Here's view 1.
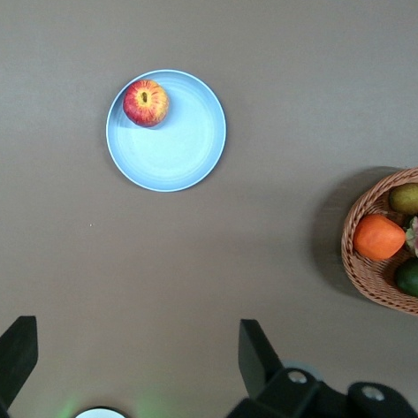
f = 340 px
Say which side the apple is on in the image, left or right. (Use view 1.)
left
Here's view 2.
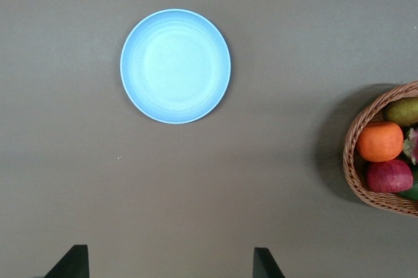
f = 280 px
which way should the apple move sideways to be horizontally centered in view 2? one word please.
left
